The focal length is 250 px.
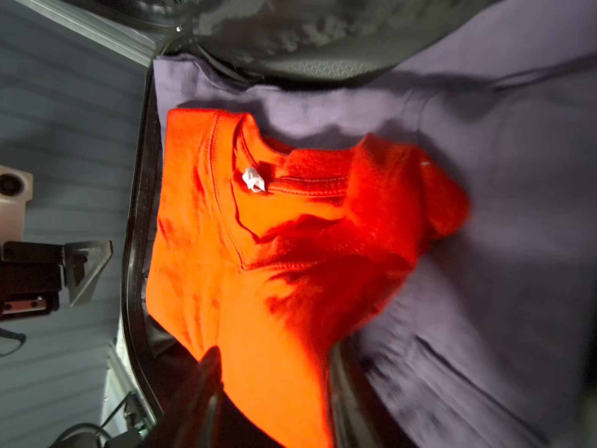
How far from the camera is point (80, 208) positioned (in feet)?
1.851

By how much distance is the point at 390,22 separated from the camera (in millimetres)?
148

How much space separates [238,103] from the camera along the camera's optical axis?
0.765 ft

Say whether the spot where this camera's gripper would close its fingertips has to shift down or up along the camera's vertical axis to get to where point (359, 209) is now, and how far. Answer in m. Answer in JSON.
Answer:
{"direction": "up", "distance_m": 0.055}

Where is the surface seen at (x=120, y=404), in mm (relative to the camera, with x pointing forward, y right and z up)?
(512, -381, -362)

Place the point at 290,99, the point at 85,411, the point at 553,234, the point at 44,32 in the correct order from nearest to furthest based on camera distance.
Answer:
1. the point at 553,234
2. the point at 290,99
3. the point at 44,32
4. the point at 85,411

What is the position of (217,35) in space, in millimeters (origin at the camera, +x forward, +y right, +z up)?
(196, -67, 144)

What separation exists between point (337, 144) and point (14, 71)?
69.7cm

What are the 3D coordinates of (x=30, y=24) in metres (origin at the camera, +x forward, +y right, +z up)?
(0.456, -0.546, 0.381)

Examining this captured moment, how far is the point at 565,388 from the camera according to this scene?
0.087 metres

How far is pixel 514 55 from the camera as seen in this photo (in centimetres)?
11.7

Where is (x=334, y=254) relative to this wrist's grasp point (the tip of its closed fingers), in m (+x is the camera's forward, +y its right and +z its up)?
(0.025, 0.026, 0.035)

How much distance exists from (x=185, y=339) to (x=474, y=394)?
0.733 ft

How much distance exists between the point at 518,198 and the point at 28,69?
31.00 inches

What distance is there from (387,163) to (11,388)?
2.861 feet

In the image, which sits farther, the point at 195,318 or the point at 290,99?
the point at 195,318

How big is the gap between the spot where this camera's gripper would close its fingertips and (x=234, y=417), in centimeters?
18.0

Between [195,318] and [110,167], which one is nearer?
[195,318]

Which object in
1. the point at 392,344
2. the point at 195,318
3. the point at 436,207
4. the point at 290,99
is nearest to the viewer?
the point at 436,207

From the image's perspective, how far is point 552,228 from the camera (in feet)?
0.279

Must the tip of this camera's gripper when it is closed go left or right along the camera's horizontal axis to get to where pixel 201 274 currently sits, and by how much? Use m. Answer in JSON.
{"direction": "left", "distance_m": 0.086}

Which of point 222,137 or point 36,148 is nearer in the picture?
point 222,137

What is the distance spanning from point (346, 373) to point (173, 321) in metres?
0.219

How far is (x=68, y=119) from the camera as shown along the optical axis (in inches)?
20.51

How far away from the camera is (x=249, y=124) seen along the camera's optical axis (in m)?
0.216

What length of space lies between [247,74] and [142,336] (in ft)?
0.972

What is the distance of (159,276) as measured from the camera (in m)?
0.248
